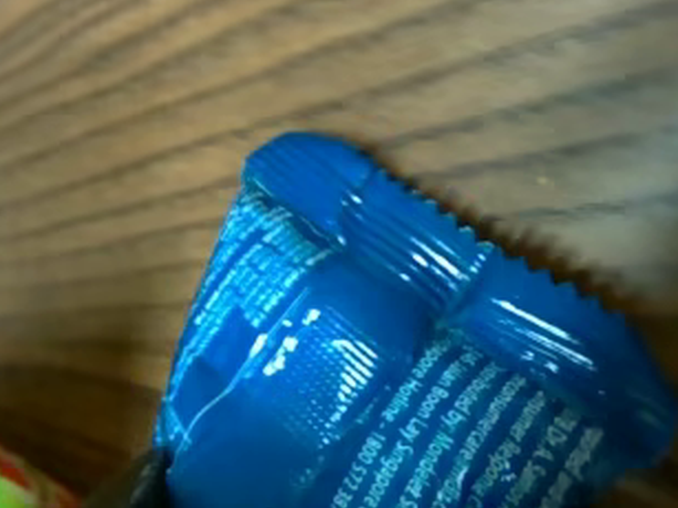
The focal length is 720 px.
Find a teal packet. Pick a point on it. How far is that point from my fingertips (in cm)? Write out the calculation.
Where the fingertips would meet: at (334, 489), depth ≈ 9.5 cm
Teal packet: at (418, 396), depth ≈ 7.7 cm
Ahead = object depth - fingertip depth = 7.7 - 9.5 = -1.8 cm
Right of the fingertips ≈ 0.9 cm
Down from the fingertips ≈ -1.7 cm
Straight-line distance = sqrt(ahead^2 + right^2 + down^2) = sqrt((-1.8)^2 + 0.9^2 + (-1.7)^2) = 2.6 cm
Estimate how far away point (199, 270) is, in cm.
12.6
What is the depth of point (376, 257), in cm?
8.7
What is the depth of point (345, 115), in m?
0.106
